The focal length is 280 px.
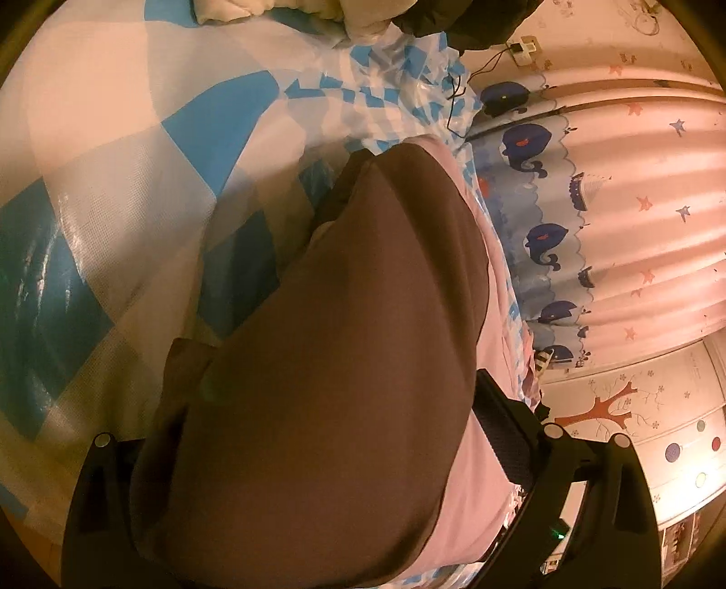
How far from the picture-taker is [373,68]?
12.42 inches

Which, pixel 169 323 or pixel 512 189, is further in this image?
pixel 512 189

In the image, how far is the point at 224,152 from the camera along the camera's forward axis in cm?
8.9

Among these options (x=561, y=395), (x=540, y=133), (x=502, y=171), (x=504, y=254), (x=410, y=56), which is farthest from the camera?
(x=561, y=395)

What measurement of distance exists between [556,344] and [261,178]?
1.853 meters

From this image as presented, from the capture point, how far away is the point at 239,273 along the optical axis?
10.2 cm

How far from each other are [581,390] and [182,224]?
89.98 inches

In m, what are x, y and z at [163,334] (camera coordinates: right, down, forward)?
(-0.059, 0.012, 0.069)

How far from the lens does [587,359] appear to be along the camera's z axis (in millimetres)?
1386

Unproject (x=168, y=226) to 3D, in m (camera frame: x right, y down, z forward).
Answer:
(-0.060, -0.021, 0.072)

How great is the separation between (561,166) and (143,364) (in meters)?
1.248

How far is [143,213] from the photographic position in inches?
2.52

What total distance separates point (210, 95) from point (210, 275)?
0.244ft

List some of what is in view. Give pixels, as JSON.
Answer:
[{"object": "black cable", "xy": [451, 106]}, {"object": "pink cloth", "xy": [481, 453]}, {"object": "whale-print curtain", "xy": [613, 217]}, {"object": "brown sleeve", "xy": [327, 363]}]

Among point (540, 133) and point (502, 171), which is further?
point (502, 171)

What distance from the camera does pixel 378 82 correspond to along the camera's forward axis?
1.137 feet

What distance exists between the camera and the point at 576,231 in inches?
37.77

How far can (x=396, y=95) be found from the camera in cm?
40.0
